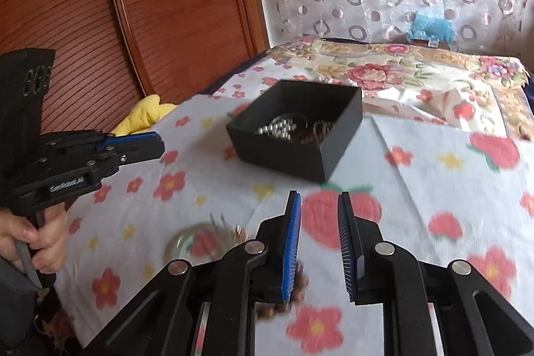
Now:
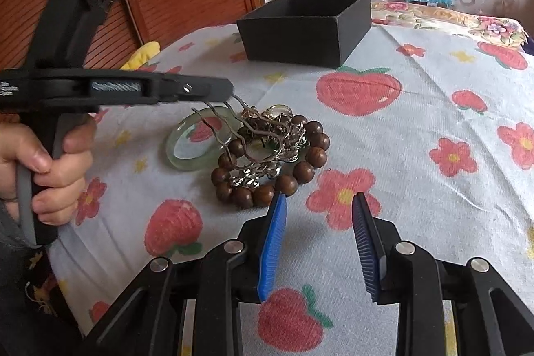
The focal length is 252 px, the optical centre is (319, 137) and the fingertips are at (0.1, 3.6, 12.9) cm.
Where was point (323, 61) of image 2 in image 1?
[309, 178]
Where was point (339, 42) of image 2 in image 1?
[323, 166]
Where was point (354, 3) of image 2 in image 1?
[341, 115]
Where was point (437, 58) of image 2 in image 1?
[423, 166]
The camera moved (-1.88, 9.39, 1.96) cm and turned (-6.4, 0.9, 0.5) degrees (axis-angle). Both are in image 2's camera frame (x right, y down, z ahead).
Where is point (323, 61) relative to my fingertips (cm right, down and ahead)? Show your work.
Match in image 1: (309, 178)
Lens distortion: small
Corrected for the turn = (309, 178) rotated by (6.4, -0.9, -0.5) degrees = (305, 150)
Shift in y = 150 − 61 = 89 px
Pixels from centre = 150 − 137 = 13 px
Depth = (focal length × move down − pixels from centre × move ahead) ÷ shift = (252 × 9.39 − 13 × 1.96) ÷ 89 = (2366.28 − 25.48) ÷ 89 = 2340.8 ÷ 89 = 26.3 cm
Right of the camera ≈ 0.4 cm
Down from the camera ≈ -8.2 cm
Offset = (right, down, depth) − fingertips = (0.4, -8.2, 26.3) − (0.1, 3.6, 12.9) = (0.3, -11.8, 13.4) cm
If I closed now, would that point be between the fingertips? no
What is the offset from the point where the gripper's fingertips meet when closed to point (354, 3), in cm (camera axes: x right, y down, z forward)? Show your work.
Match in image 1: (341, 115)
Lens distortion: too large to triangulate
Estimated depth ≈ 24.9 cm
Right of the camera ≈ 4.0 cm
Down from the camera ≈ -14.9 cm
Offset = (right, down, depth) − fingertips = (4.0, -14.9, 24.9) − (0.1, 3.6, 12.9) = (3.9, -18.5, 12.0) cm
If I closed now, would that point be between the fingertips? no
